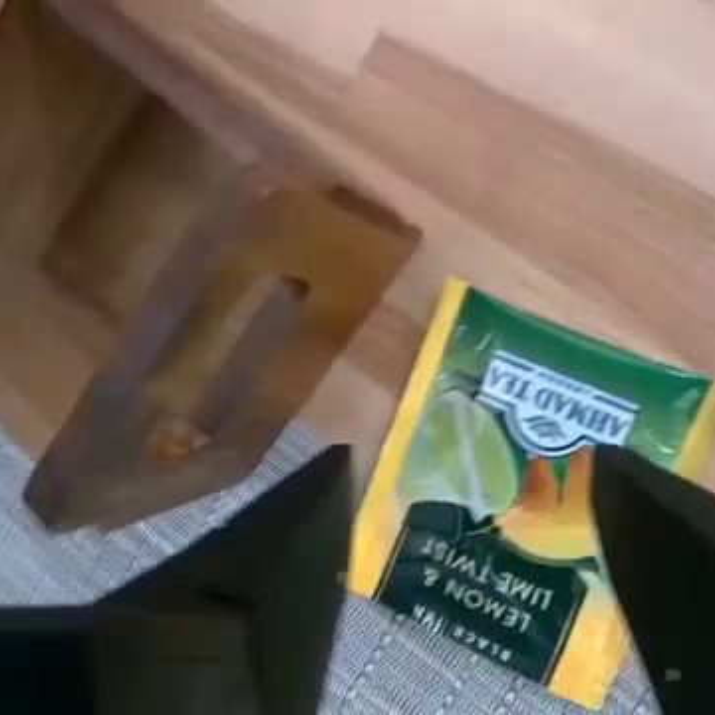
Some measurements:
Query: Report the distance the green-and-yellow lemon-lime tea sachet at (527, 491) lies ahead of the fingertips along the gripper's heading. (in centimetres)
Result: About 2.9 centimetres.
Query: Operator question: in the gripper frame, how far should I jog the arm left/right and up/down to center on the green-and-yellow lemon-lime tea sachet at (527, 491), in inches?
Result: Right: 0.5 inches; down: 0.9 inches.
